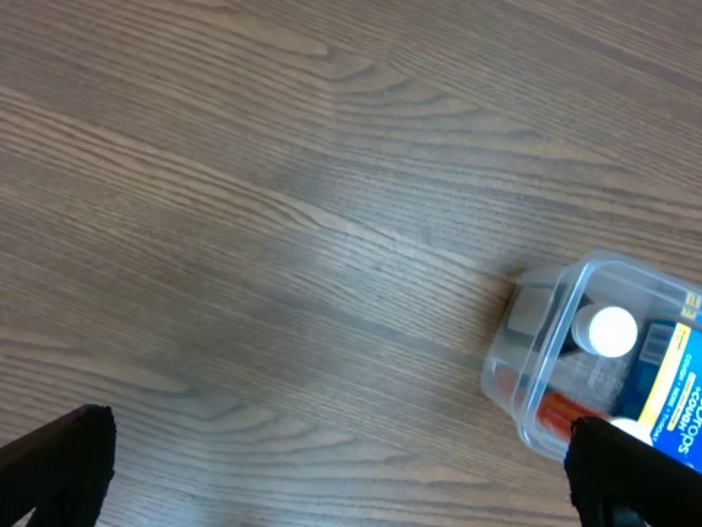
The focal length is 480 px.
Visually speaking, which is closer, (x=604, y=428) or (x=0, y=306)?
(x=604, y=428)

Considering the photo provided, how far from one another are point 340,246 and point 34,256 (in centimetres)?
22.7

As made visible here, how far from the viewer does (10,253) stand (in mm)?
340

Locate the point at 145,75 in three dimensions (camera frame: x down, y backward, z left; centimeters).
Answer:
(-14.1, -35.1, 15.4)

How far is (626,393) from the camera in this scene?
0.389 metres

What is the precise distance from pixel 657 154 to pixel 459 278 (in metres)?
0.203

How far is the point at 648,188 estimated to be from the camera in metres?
0.404

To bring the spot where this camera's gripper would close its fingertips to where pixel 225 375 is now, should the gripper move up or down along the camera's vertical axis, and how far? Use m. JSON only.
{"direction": "down", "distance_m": 0.051}

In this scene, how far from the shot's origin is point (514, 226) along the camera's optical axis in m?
0.388

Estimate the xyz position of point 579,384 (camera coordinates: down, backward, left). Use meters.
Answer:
(0.100, -0.396, -0.190)

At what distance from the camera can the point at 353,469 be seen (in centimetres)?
37.3

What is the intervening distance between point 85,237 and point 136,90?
4.60 inches

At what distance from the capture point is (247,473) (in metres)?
0.362

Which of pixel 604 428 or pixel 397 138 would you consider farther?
pixel 397 138

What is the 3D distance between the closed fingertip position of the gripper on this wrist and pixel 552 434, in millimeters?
251

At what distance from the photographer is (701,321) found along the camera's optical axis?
345mm

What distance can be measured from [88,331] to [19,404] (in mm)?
73

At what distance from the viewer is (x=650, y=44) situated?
0.403 meters

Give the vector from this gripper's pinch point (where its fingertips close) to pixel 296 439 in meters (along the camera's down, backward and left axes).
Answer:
(0.103, -0.272, 0.039)

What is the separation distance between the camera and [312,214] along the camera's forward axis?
36.7 cm

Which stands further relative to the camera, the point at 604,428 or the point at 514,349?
the point at 514,349

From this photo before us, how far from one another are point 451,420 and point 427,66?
28.3cm

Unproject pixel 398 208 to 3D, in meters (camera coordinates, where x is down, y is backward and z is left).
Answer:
(-0.043, -0.376, -0.037)

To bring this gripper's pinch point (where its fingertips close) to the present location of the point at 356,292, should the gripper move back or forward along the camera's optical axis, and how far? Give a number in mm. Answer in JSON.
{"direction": "forward", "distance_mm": 277}

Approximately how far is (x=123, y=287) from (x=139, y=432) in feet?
0.360
